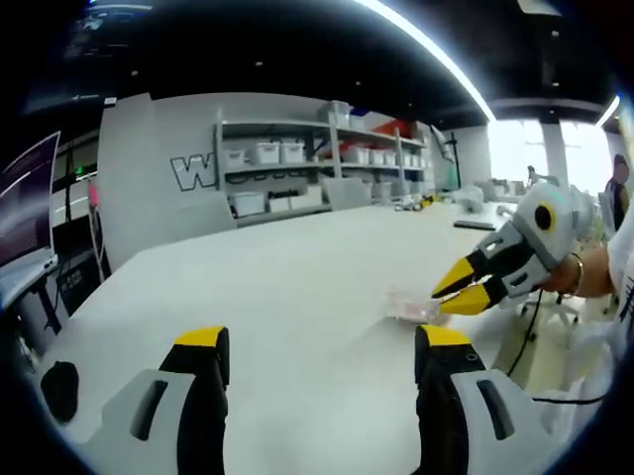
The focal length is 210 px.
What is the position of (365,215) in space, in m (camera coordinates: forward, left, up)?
(1.137, -0.242, 0.128)

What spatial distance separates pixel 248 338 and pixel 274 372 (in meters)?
0.066

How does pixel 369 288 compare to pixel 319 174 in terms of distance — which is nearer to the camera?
pixel 369 288

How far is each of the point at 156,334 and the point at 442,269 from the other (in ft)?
1.570

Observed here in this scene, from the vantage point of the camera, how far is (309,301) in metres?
0.295

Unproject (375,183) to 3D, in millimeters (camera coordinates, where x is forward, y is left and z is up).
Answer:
(3762, -1030, 1029)

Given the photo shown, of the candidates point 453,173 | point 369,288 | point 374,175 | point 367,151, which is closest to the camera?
point 369,288

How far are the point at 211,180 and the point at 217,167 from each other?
187 mm

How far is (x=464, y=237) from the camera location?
51.6cm

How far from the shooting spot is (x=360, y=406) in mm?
122

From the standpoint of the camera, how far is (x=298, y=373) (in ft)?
0.534

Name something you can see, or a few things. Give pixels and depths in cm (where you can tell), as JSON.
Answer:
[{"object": "white table", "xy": [286, 266], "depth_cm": 45.4}, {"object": "small clear resealable bag", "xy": [410, 308]}, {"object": "monitor", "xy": [24, 208]}]

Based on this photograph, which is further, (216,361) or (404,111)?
(404,111)

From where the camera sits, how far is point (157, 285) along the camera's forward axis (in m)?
0.382

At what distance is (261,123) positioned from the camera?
2141 mm

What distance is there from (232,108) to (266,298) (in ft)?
10.101

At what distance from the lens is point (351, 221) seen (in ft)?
3.213

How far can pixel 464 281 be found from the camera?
16.2 cm
